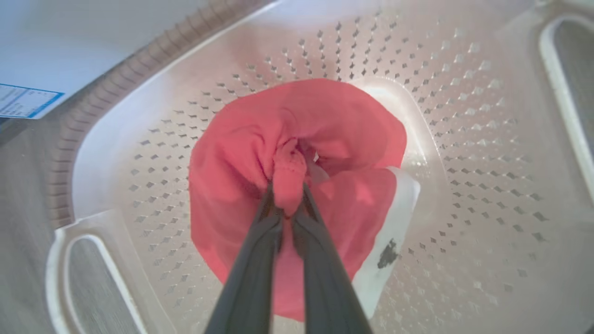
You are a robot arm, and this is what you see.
From this vantage point, how far off is the spot at (145, 221)?
Answer:
19.5 centimeters
Tell me the distance from the viewpoint to the spot at (479, 256).
Answer:
23.8 centimeters
If I'm looking through this camera, how far away is the spot at (443, 242)?
Answer:
24.4 centimeters
Does the spot at (393, 106) sit beyond the 29 centimeters mark from the camera?
Answer:
No
Which of the spot at (171, 235) and the spot at (431, 205) is the camera farther from?
Answer:
The spot at (431, 205)
So how far away from us is the spot at (138, 14) in this picture?
Answer:
18.6 centimeters
